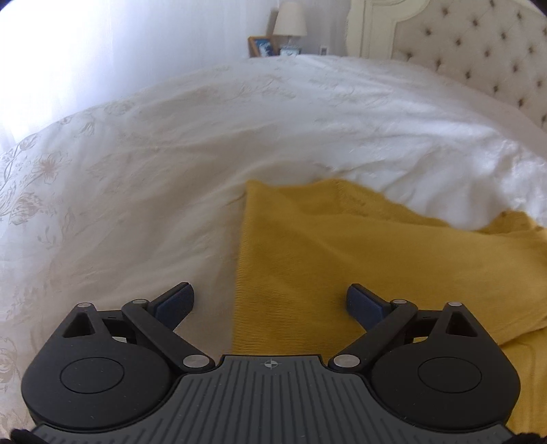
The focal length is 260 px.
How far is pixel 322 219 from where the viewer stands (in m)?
0.190

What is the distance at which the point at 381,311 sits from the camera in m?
0.097

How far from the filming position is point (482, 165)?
0.287 m

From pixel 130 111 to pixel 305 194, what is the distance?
0.314 metres

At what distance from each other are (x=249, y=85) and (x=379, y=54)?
42.81 inches

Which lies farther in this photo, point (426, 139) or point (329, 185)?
point (426, 139)

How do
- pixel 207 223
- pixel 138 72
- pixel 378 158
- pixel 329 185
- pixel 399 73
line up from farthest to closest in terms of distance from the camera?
1. pixel 138 72
2. pixel 399 73
3. pixel 378 158
4. pixel 329 185
5. pixel 207 223

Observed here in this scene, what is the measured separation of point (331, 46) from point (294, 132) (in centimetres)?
140.1

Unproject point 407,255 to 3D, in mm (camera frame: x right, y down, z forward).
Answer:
(101, 21, 169)

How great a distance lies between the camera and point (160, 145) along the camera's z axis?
0.851ft

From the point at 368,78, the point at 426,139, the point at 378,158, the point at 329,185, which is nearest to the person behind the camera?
the point at 329,185

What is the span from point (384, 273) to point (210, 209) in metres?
0.133

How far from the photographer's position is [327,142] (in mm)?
278

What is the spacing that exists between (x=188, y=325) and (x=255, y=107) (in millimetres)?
316

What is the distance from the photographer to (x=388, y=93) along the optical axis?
0.470m

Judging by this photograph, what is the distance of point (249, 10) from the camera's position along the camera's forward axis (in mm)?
1117

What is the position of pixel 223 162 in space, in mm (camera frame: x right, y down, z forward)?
(-45, -62, 238)

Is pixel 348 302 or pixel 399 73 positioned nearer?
pixel 348 302

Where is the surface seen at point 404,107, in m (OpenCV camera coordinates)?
(0.263, -0.236, 0.412)

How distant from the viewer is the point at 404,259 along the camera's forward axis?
0.166 meters

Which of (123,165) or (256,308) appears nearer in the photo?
(256,308)

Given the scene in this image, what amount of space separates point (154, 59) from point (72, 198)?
112.0cm

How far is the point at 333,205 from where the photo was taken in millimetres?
203
